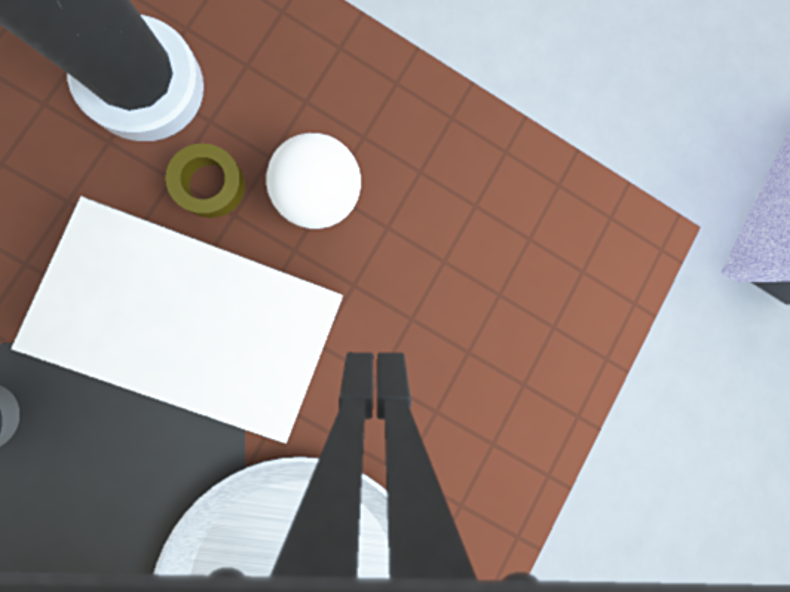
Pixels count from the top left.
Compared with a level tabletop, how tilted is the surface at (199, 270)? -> 0 deg
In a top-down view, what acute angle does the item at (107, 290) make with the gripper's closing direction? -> 20 deg
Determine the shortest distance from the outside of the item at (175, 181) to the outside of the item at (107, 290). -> 2 cm
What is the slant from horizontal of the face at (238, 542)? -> 0 deg
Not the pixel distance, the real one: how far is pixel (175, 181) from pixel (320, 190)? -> 12 cm
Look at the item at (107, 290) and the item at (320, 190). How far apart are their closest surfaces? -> 4 cm
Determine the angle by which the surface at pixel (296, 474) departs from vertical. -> 70 deg
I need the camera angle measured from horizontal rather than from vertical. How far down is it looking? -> 81 deg
